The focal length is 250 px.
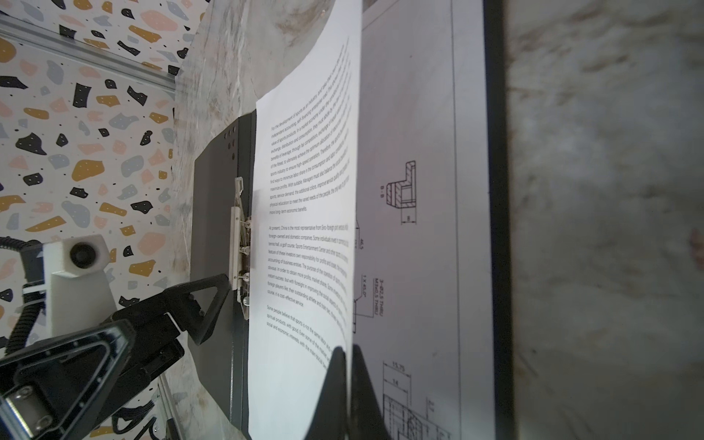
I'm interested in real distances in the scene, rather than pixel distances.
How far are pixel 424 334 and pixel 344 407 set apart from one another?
54 millimetres

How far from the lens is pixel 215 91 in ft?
1.23

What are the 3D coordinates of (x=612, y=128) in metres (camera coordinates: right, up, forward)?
(0.076, 0.024, 0.071)

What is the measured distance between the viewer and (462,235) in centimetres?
9.8

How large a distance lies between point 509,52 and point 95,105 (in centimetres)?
85.6

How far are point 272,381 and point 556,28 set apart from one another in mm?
257

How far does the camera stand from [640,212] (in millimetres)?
66

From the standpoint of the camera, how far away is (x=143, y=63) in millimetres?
627

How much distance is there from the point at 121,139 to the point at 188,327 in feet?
2.02

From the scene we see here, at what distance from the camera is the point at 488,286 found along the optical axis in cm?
9.1

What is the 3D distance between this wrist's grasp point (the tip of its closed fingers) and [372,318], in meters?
0.04

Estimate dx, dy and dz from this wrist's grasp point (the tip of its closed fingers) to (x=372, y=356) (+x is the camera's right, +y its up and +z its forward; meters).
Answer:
(0.014, -0.017, 0.034)

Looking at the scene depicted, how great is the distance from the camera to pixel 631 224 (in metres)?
0.07

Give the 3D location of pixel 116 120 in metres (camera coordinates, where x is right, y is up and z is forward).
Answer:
(-0.579, 0.227, 0.616)

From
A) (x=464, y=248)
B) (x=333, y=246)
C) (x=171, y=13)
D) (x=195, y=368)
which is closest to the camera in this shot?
(x=464, y=248)

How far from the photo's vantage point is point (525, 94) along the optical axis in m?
0.09

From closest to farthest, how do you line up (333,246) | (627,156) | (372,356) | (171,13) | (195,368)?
(627,156) → (372,356) → (333,246) → (195,368) → (171,13)

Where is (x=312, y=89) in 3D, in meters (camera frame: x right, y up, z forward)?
(-0.025, 0.087, 0.179)

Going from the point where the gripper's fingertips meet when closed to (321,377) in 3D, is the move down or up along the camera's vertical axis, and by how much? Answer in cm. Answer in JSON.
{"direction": "down", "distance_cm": 4.5}

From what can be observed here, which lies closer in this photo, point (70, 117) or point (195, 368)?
point (195, 368)

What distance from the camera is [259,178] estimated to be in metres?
0.24

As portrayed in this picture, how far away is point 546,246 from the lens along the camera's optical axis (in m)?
0.08

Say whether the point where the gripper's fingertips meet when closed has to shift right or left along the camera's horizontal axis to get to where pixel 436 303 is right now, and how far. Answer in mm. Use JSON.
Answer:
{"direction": "right", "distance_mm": 39}

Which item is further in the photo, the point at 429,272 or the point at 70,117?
the point at 70,117

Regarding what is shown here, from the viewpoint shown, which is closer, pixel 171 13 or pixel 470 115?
pixel 470 115

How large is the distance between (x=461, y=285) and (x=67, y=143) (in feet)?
2.78

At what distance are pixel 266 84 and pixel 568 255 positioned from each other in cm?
25.5
